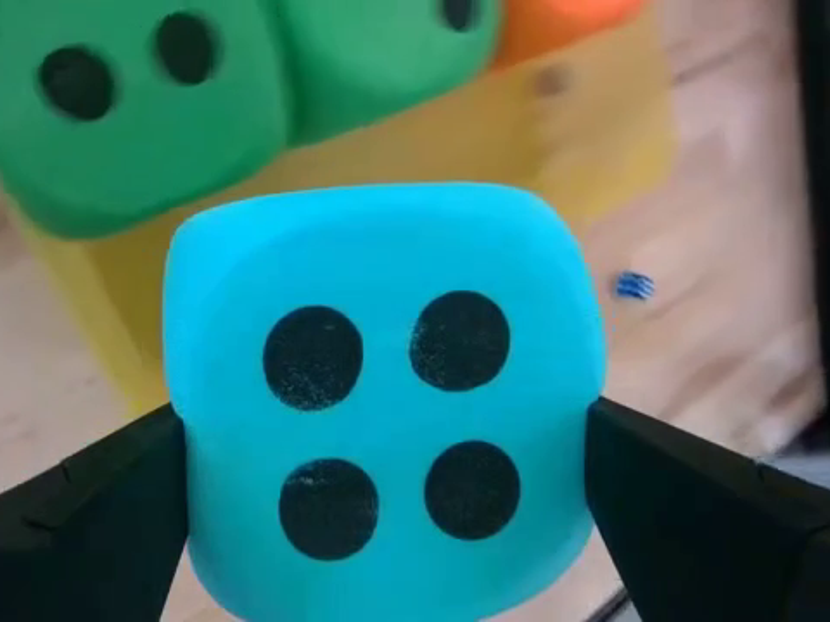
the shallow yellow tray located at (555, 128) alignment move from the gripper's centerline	right 10.5cm, up 4.8cm
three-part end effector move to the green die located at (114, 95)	left 6.4cm, up 5.9cm, forward 4.6cm
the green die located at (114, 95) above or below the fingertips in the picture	above
